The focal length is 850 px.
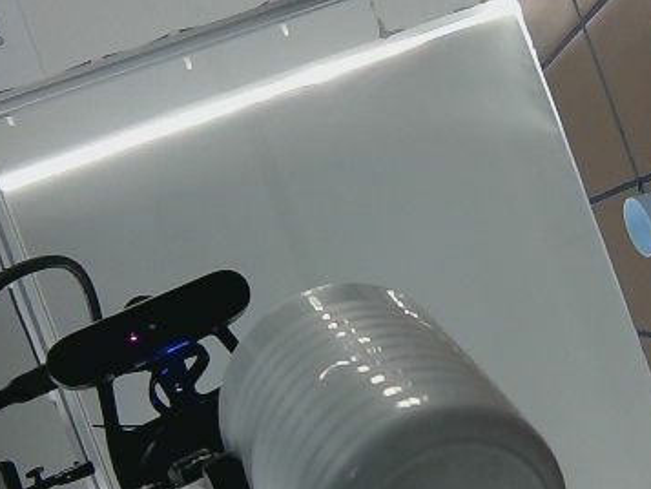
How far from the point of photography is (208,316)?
370 millimetres

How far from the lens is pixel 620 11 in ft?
3.464

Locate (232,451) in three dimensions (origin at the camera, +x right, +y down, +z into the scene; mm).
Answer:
(-33, 75, 307)

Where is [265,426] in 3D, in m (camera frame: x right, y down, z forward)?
(-0.020, 0.061, 0.286)

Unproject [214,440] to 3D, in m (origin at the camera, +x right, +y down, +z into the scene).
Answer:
(-0.044, 0.077, 0.338)

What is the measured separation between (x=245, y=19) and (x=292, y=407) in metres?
1.268

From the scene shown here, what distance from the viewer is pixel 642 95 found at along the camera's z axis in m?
1.077

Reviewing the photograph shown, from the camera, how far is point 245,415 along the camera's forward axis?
0.302m

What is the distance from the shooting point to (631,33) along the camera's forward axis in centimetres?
104.8

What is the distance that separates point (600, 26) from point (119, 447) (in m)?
0.974

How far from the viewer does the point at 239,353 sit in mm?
329

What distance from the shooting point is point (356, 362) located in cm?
27.6

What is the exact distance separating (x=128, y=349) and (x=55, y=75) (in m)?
1.216

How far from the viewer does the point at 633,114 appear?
1122 mm

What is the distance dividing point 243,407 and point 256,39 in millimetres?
1264

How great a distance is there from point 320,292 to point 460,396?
92mm

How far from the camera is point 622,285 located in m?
1.389
